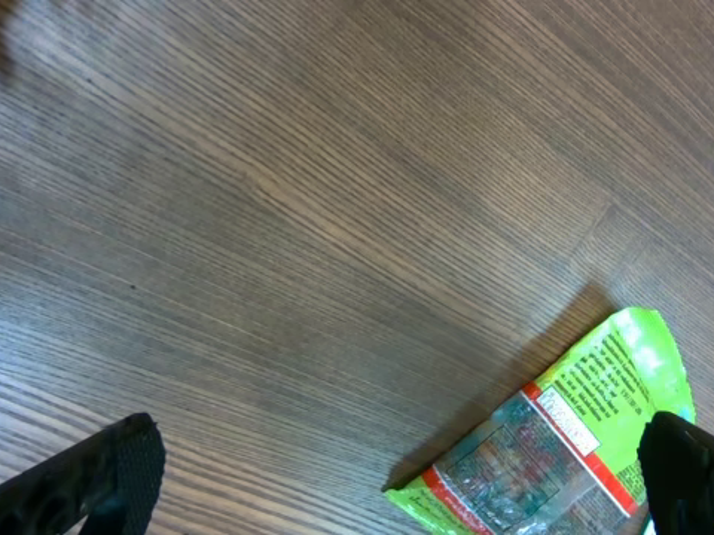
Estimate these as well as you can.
Query: How far must you still advance to be level with the green snack packet at column 540, row 473? In mm, please.
Result: 124 millimetres
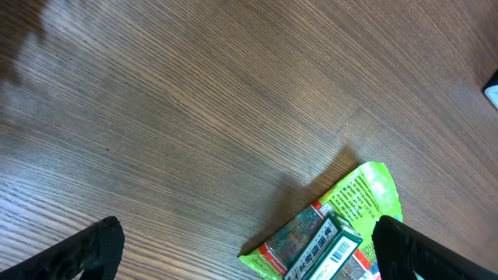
Query: How far must you still advance to be level with the green packet at column 362, row 197? In mm, please.
Result: 145 millimetres
